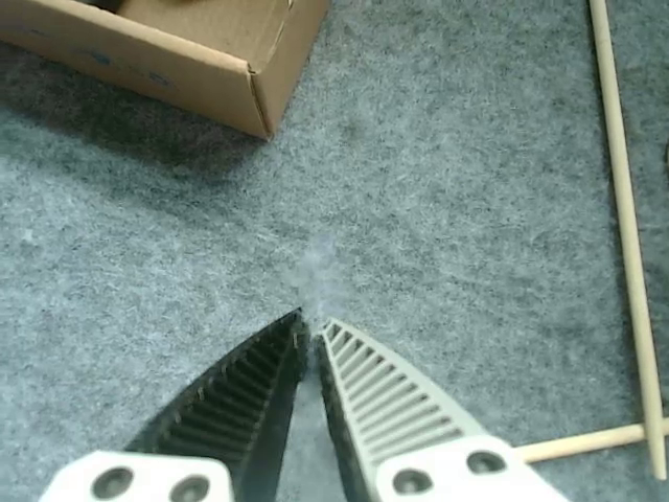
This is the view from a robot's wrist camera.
1. From where the camera is, is the box at (x=157, y=63) the more distant one compared to pixel (x=150, y=485)?
Yes.
2. i need the depth for pixel (x=438, y=174)
(in mm)
Around 187 mm.
3. So how far away from us is pixel (x=267, y=276) in this picture (mm)?
I'd say 180 mm.
4. Distance from camera to pixel (x=331, y=377): does it exceed 300 mm?
No.
5. So which is further, pixel (x=221, y=426) or pixel (x=231, y=252)?
I think pixel (x=231, y=252).
